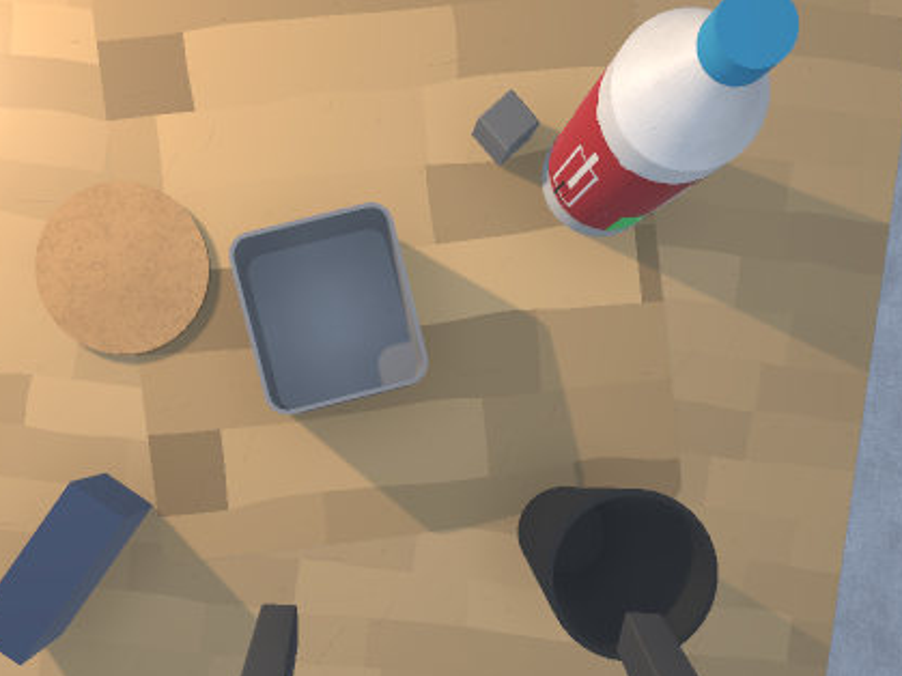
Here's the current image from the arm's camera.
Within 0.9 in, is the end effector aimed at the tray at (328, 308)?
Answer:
no
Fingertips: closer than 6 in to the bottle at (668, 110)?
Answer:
no
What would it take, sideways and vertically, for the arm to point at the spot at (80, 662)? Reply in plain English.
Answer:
Adjust 7.7 in left and 7.0 in down.
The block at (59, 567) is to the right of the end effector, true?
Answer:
no
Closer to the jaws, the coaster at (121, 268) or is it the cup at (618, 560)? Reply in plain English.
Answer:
The nearer one: the cup.
